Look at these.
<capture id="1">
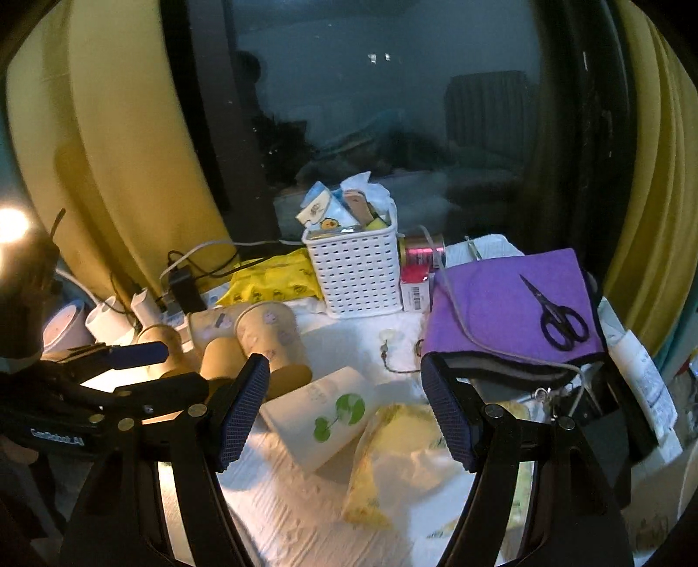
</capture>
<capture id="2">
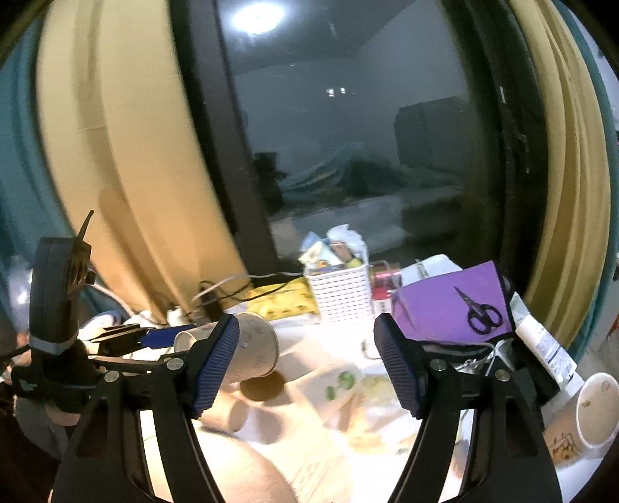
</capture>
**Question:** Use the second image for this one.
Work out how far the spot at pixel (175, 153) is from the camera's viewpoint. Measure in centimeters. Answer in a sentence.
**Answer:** The depth at the spot at pixel (175, 153) is 32.6cm.

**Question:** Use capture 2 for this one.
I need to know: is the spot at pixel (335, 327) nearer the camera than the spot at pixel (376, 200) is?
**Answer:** Yes

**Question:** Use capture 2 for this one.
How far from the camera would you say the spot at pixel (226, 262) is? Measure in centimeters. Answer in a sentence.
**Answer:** The distance from the camera to the spot at pixel (226, 262) comes out to 45.3cm.

